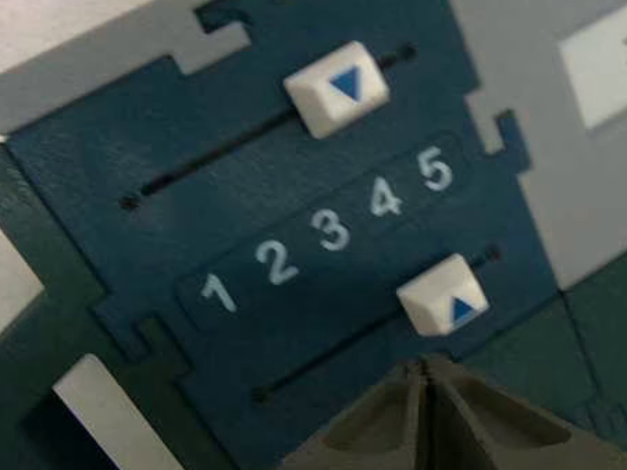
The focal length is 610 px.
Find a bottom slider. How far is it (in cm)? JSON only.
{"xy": [444, 295], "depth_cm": 14.3}
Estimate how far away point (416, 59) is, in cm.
14.2
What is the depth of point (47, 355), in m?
0.13
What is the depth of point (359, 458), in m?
0.09
